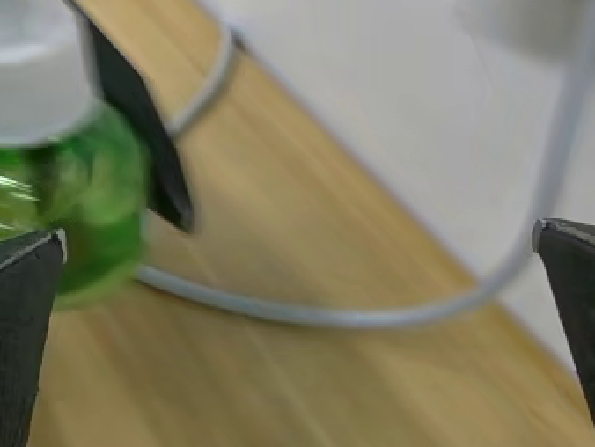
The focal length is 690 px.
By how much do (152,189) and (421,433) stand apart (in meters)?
0.171

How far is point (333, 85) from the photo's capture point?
0.380 m

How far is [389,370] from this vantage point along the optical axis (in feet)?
0.995

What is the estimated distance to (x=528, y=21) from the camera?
246 mm

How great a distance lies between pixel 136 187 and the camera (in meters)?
0.152

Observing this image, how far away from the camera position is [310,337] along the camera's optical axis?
12.20 inches

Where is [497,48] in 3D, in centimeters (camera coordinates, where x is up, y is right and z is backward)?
(6.7, 7.6, -26.5)

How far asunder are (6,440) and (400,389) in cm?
23.7

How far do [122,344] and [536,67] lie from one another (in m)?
0.200

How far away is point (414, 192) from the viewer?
1.164 ft

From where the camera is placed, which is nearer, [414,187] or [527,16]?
[527,16]

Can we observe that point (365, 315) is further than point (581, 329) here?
Yes

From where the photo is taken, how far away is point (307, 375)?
0.298 meters

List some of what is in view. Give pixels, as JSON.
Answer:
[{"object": "grey cable", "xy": [384, 317]}]

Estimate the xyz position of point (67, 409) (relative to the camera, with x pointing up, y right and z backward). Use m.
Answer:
(-0.075, -0.093, -0.276)

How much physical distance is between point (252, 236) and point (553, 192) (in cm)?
14.3

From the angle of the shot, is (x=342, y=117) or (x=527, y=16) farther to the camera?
(x=342, y=117)

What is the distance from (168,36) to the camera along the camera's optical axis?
17.65 inches
